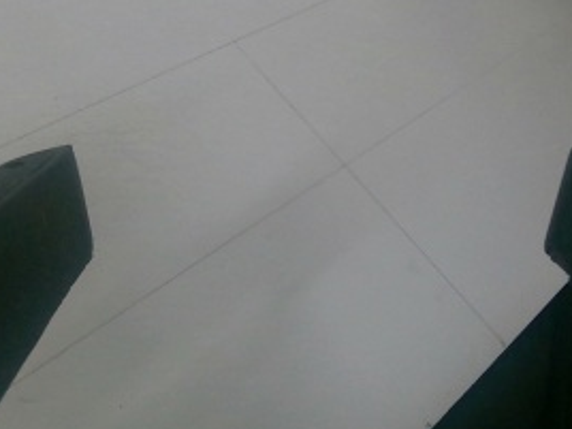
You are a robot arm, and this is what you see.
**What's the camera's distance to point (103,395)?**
About 6.6 inches

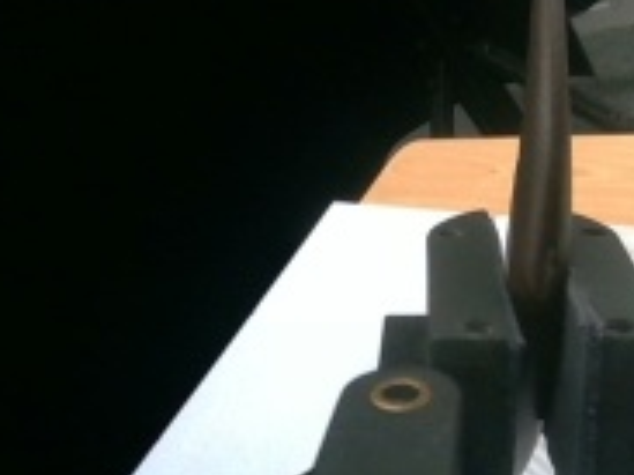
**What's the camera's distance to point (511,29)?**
About 59.2 inches

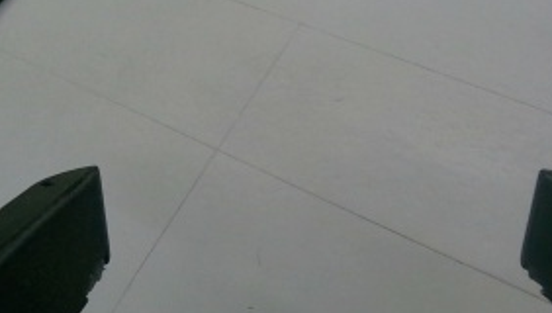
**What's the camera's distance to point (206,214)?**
About 7.8 inches

